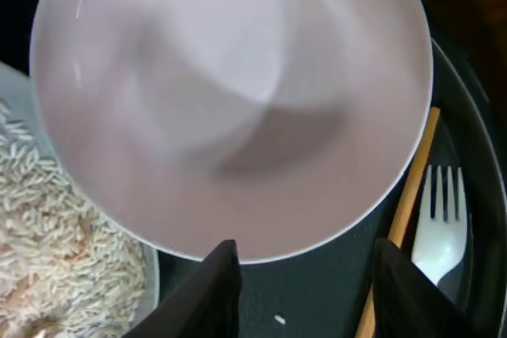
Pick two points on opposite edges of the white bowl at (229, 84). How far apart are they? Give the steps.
Actual span ≈ 11.9 cm
Edges: (35, 82), (431, 82)
Span in the image = 431 - 35 = 396 px
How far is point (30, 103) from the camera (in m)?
0.152
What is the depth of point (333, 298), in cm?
19.3
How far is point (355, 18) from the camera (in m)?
0.149
